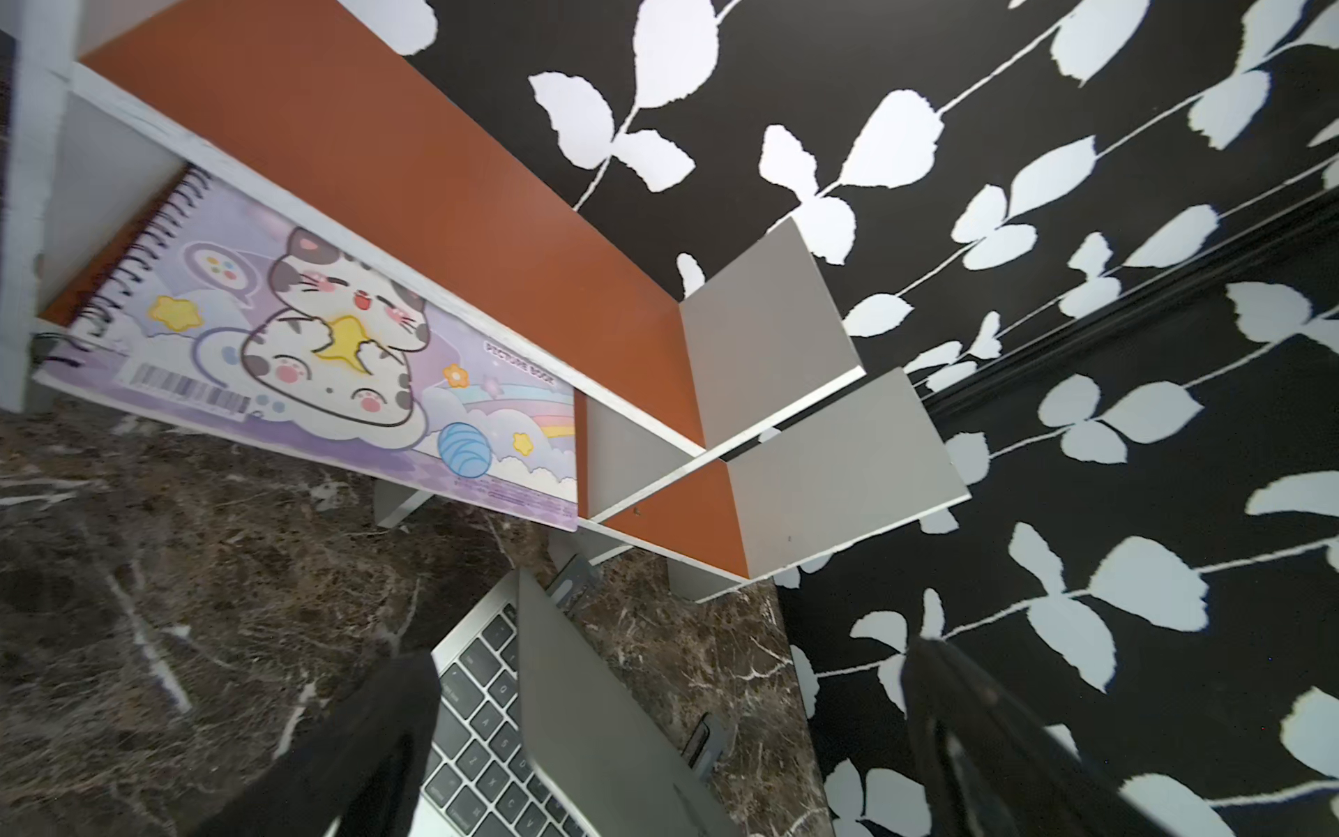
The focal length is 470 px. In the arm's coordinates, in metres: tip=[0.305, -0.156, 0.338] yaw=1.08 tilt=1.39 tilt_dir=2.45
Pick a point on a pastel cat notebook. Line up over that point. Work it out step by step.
Pastel cat notebook: at (244, 335)
Spot straight below the gripper: below the picture
Gap right in the picture ≈ -0.120 m
Gap up in the picture ≈ 0.174 m
Picture right, in the arm's axes = (cos(yaw), sin(yaw)) = (cos(1.08), sin(1.08)) = (0.471, 0.882)
Picture up, in the arm's axes = (-sin(yaw), cos(yaw)) = (-0.882, 0.471)
Move = gap right · picture right + gap up · picture up = -0.120 · (0.471, 0.882) + 0.174 · (-0.882, 0.471) = (-0.210, -0.024) m
Target = tip + move = (0.305, -0.156) + (-0.210, -0.024) = (0.095, -0.180) m
Distance to move = √((-0.210)² + (-0.024)²) = 0.211 m
Lined up already (within 0.02 m)? 0.211 ≥ 0.02, so no
